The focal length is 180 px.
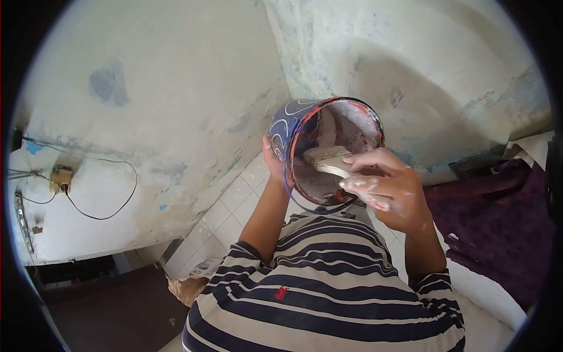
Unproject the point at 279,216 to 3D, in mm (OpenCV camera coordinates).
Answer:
(-12, 81, 420)

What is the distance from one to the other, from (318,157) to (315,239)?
0.192m

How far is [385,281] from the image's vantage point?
20.7 cm

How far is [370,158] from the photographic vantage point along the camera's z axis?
19.5cm

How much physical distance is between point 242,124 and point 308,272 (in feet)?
3.297

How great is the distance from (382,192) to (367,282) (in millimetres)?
143

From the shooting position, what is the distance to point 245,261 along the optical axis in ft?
1.129

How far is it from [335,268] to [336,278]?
32 mm

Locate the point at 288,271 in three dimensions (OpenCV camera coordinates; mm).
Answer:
(6, 146, 267)

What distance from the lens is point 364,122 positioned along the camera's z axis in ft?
0.867

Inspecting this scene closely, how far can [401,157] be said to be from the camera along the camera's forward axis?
0.667m

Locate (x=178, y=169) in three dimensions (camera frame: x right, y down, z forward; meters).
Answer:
(-0.595, -0.066, 0.886)

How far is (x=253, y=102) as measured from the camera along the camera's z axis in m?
0.974

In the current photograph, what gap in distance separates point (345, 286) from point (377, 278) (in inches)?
2.16

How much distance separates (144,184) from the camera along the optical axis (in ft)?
2.298

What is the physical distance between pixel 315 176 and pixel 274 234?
0.172 metres

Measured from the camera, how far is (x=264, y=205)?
0.409 metres

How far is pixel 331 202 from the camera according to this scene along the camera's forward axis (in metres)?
0.270
